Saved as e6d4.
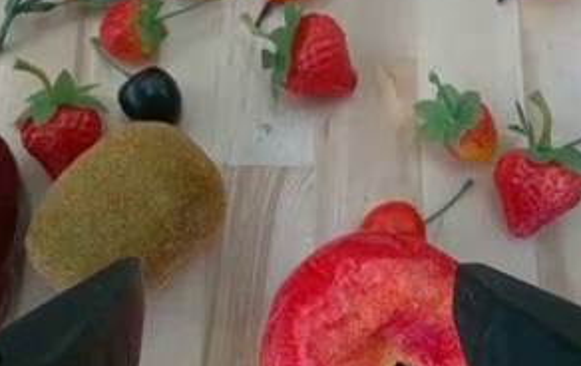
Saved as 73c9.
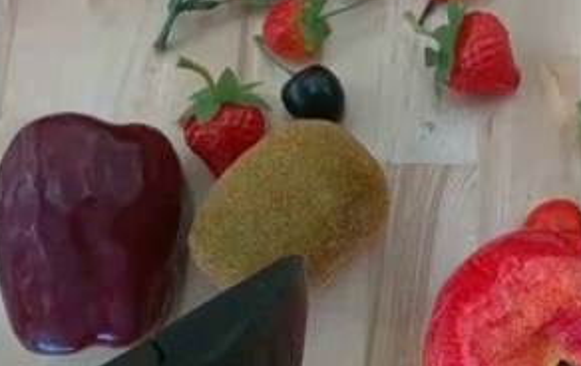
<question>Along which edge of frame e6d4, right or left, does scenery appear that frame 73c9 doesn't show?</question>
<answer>right</answer>
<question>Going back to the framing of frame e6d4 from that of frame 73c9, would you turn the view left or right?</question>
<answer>right</answer>
